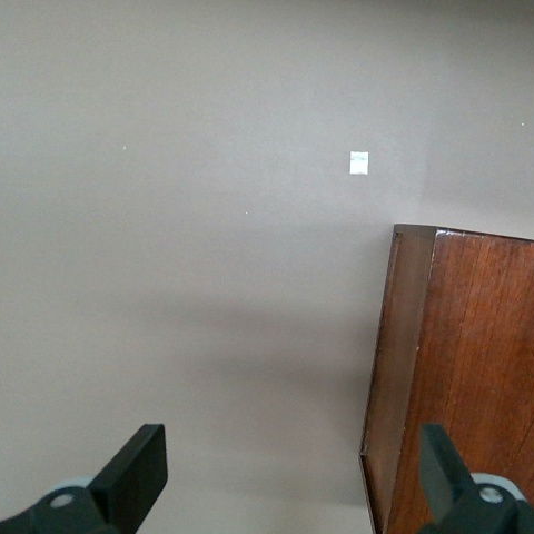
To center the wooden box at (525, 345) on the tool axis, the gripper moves 20.1 centimetres right and 2.7 centimetres down.
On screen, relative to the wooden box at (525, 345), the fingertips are lower.
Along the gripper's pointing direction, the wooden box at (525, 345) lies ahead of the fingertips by 23.5 centimetres.
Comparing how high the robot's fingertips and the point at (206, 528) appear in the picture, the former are higher.
